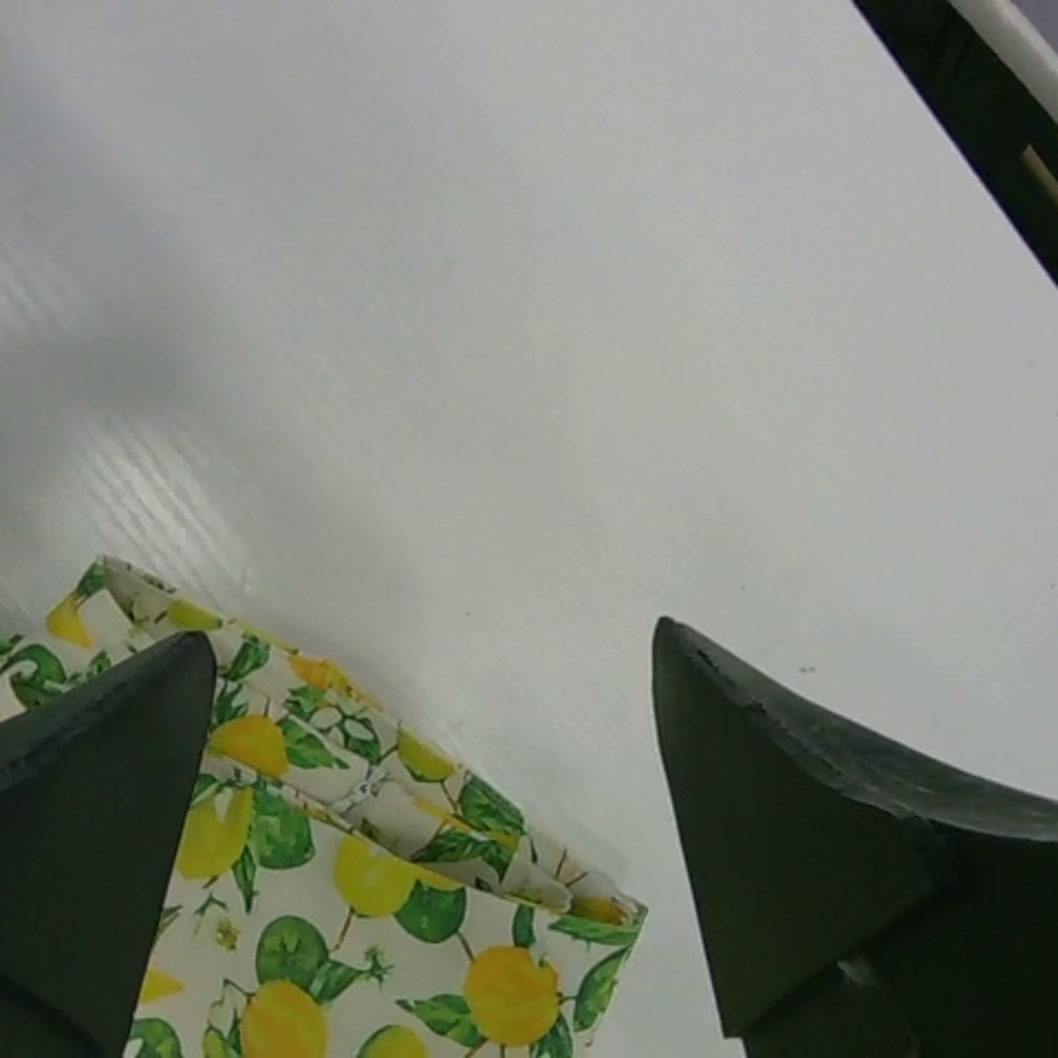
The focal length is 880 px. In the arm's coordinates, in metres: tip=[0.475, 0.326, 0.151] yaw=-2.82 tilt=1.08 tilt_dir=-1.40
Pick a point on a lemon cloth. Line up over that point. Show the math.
Lemon cloth: pixel (364, 904)
Spot straight below the gripper: (344, 669)
Gap right in the picture ≈ 0.002 m
Gap up in the picture ≈ -0.060 m
Picture right, in the arm's axes = (cos(yaw), sin(yaw)) = (cos(-2.82), sin(-2.82)) = (-0.949, -0.316)
Picture up, in the arm's axes = (-sin(yaw), cos(yaw)) = (0.316, -0.949)
Move = gap right × picture right + gap up × picture up = 0.002 × (-0.949, -0.316) + (-0.060) × (0.316, -0.949) = (-0.021, 0.056) m
Goal = tip + move = (0.475, 0.326) + (-0.021, 0.056) = (0.454, 0.382) m
Distance to move = √((-0.021)² + 0.056²) = 0.060 m
Lined up before moving (within 0.02 m)? 0.060 ≥ 0.02, so no
